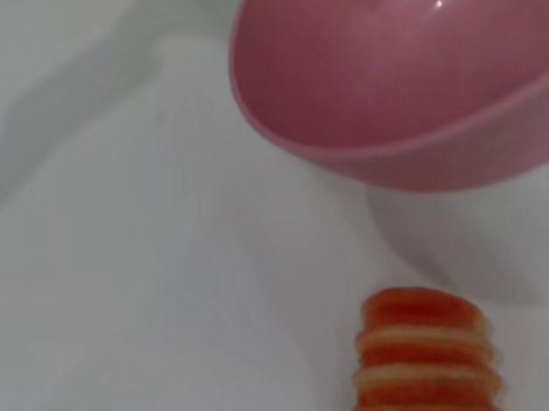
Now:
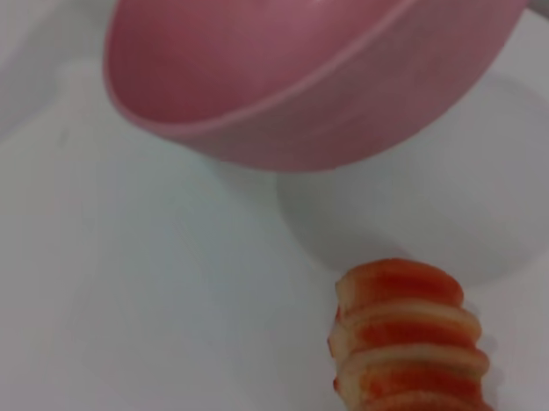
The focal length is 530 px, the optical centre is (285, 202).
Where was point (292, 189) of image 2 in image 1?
[375, 197]
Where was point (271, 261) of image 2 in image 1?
[350, 267]
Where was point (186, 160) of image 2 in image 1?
[274, 157]
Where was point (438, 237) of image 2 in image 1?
[518, 262]
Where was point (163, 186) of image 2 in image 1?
[251, 181]
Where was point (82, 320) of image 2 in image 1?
[174, 301]
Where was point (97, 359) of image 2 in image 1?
[187, 340]
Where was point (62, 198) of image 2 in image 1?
[159, 184]
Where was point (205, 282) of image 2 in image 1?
[287, 280]
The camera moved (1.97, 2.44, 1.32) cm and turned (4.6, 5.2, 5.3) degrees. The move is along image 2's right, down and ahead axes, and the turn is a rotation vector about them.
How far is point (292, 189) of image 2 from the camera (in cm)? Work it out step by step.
Same point in image 1: (375, 197)
Lens distortion: small
Without the rotation = (375, 197) rotated by (-4.6, -5.2, -5.3) degrees = (327, 233)
Disparity in y = 233 - 189 = 44 px
Pixels from centre = 233 - 202 = 31 px
Depth = (focal length · move down - pixels from centre · move ahead) / disparity = (530 · 2.44 - 31 · 1.32) / 44 = (1293.2 - 40.92) / 44 = 1252.28 / 44 = 28.5 cm
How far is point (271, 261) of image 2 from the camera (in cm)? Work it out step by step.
Same point in image 1: (350, 267)
Lens distortion: small
Without the rotation = (350, 267) rotated by (-4.6, -5.2, -5.3) degrees = (310, 306)
Disparity in y = 306 - 261 = 45 px
Pixels from centre = 306 - 202 = 104 px
Depth = (focal length · move down - pixels from centre · move ahead) / disparity = (530 · 2.44 - 104 · 1.32) / 45 = (1293.2 - 137.28) / 45 = 1155.92 / 45 = 25.7 cm
